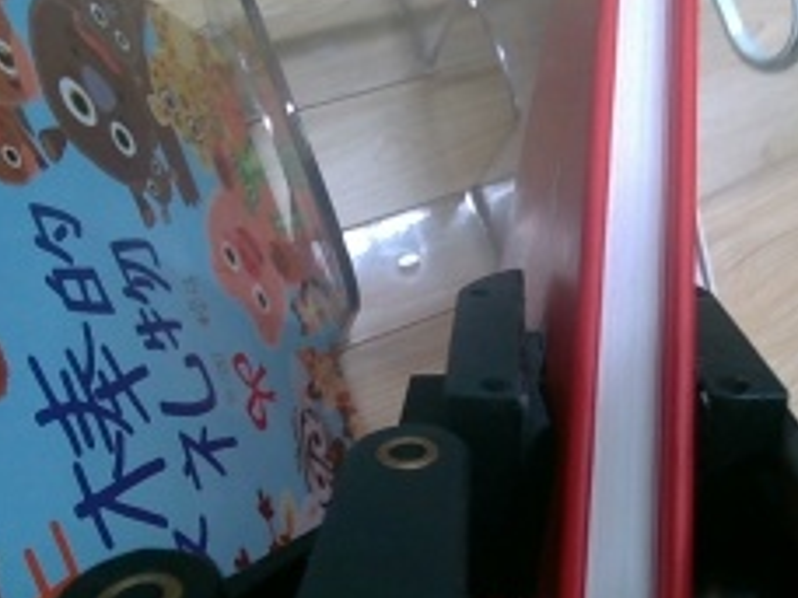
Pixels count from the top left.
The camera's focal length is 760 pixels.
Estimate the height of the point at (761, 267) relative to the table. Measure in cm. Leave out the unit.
0.0

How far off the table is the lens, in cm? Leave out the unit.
31.5

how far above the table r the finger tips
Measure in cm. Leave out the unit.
21.0

